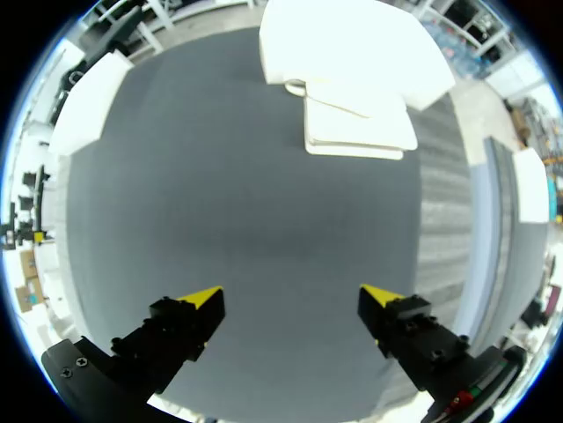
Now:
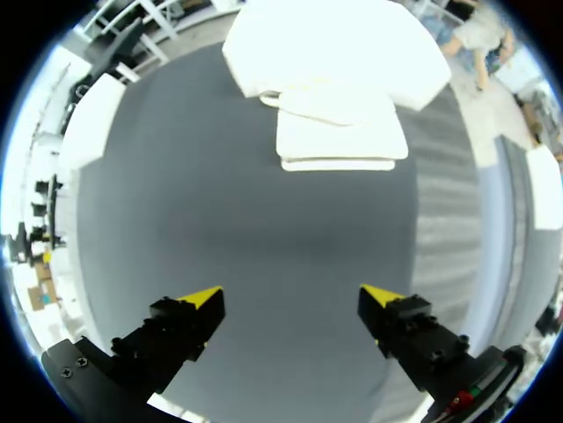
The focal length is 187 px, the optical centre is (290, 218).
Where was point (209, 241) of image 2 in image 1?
[228, 221]
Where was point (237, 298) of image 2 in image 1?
[256, 280]
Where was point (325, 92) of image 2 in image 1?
[347, 86]
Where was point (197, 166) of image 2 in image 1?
[215, 146]
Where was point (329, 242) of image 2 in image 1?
[348, 221]
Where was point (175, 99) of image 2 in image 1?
[188, 80]
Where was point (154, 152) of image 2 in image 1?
[164, 132]
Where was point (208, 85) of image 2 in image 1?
[226, 70]
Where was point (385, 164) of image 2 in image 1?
[395, 154]
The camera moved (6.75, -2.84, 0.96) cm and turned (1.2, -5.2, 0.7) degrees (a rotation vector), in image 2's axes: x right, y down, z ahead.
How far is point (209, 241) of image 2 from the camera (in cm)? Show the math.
Match in image 1: (228, 221)
Lens distortion: too large to triangulate
Depth by eye ≈ 31.9 cm
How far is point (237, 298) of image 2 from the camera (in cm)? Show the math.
Match in image 1: (256, 280)
Lens distortion: too large to triangulate
Depth by eye ≈ 31.1 cm
